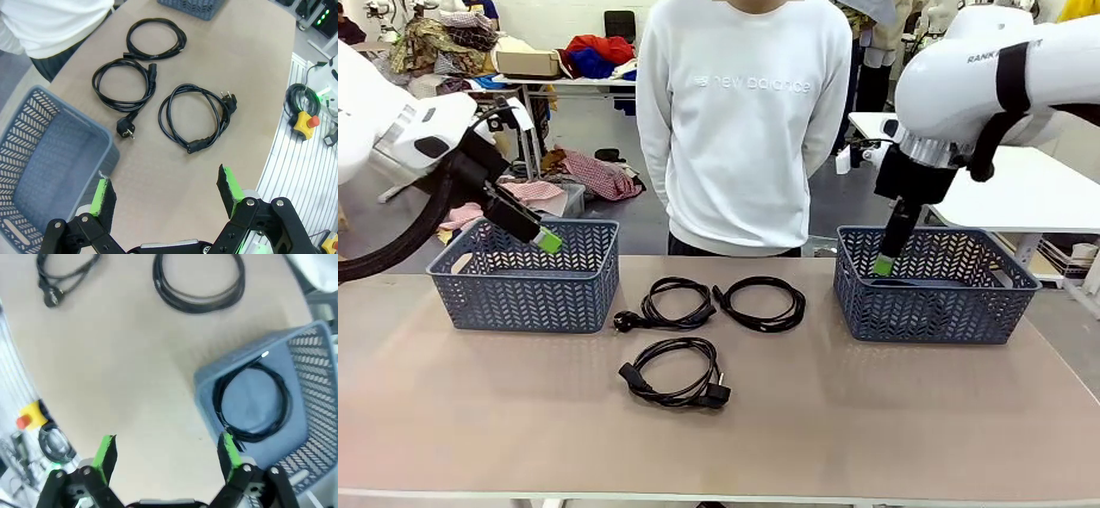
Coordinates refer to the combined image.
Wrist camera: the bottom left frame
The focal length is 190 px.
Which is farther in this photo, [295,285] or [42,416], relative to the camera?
[42,416]

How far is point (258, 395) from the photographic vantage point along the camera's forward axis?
34.3cm

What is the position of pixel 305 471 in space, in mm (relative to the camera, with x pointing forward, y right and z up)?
(301, 290, -182)

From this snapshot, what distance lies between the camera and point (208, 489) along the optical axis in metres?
0.405

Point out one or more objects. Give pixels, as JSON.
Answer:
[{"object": "cable", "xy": [254, 437]}]

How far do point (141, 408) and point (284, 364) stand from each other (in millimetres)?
295

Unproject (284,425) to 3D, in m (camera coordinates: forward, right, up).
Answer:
(0.350, 0.247, -0.085)

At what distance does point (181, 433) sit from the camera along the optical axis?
36.9cm

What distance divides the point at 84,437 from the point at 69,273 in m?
0.339

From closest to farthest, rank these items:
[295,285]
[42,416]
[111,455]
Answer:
[111,455] < [295,285] < [42,416]

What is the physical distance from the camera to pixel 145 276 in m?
0.298

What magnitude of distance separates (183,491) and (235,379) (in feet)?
0.934

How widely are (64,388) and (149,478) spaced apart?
0.269 meters

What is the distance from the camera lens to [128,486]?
40.5 cm

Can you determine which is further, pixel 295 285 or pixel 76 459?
pixel 76 459

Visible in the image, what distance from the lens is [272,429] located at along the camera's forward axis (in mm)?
351

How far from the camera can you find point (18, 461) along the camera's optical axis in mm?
512

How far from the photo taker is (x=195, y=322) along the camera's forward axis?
0.318 metres
